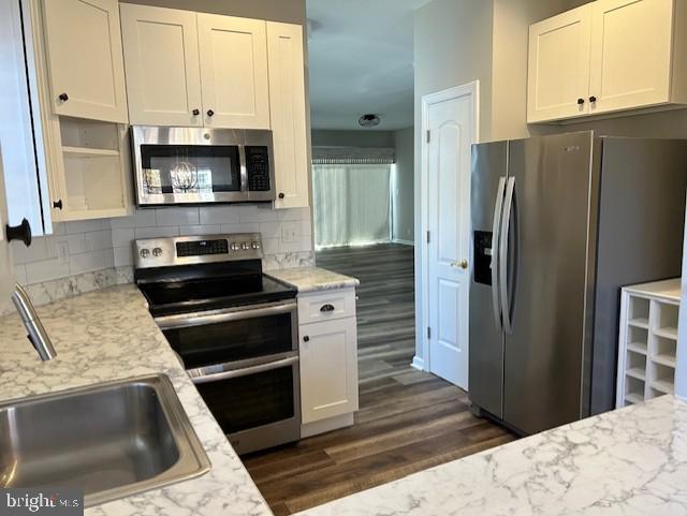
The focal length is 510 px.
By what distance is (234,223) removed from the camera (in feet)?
10.2

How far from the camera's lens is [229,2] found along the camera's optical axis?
9.74 ft

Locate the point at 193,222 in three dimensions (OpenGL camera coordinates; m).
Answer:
(-0.89, 0.21, -3.01)

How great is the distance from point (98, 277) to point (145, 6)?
1.40 metres

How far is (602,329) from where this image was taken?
246cm

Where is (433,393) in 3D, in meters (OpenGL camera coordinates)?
(0.62, -0.94, -3.53)

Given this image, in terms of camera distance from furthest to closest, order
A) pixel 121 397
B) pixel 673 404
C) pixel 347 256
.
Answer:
pixel 347 256 → pixel 121 397 → pixel 673 404

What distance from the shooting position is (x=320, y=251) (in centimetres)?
1058

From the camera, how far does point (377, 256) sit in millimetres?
9711

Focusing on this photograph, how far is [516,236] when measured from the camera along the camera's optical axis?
2707mm

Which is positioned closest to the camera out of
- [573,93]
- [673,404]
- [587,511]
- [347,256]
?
[587,511]

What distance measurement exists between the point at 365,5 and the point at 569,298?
94.1 inches

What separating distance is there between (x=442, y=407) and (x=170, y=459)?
8.00 feet

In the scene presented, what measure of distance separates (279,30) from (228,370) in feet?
6.05

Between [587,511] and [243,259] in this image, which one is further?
[243,259]

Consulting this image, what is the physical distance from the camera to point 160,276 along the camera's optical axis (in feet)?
9.46

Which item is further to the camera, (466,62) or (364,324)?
(364,324)

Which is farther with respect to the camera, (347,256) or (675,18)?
(347,256)

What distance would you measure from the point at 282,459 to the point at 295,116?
1.89 m

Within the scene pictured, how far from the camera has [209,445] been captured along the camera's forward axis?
105 centimetres

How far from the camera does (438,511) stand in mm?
782

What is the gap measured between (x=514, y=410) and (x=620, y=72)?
189 cm

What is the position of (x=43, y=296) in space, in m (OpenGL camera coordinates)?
(-1.41, -0.18, -2.39)
